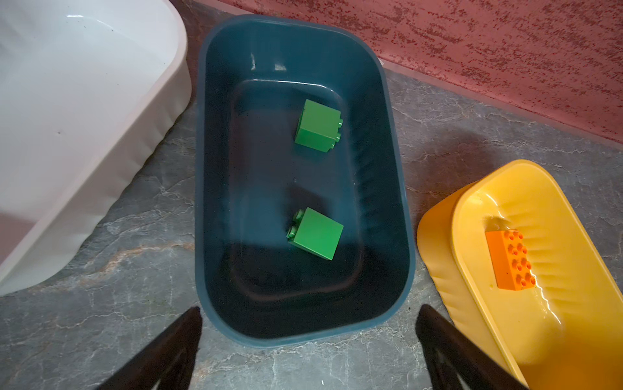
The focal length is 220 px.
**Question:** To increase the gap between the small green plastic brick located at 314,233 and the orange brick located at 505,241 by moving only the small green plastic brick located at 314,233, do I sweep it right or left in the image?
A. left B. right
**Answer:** A

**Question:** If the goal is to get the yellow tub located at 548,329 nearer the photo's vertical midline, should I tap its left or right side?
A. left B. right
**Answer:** B

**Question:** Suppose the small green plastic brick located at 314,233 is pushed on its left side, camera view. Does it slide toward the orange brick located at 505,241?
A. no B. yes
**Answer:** B

